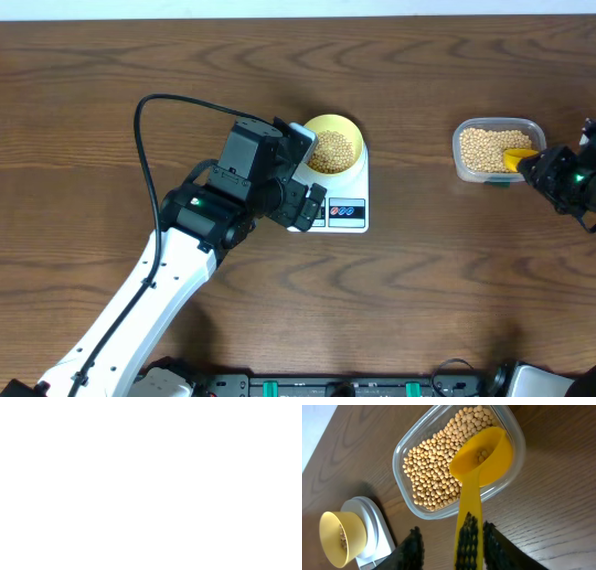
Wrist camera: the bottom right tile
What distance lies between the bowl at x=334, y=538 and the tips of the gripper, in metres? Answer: 0.379 metres
